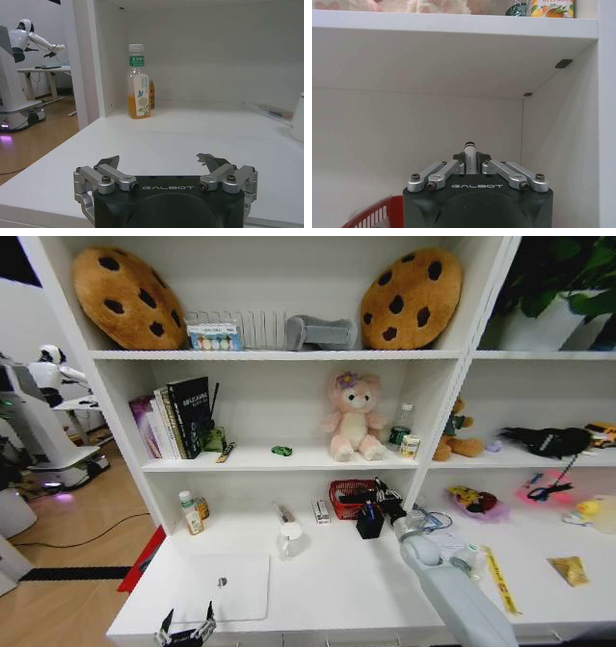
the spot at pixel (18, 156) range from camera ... 184 cm
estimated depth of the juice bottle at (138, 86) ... 51 cm
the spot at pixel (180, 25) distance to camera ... 65 cm
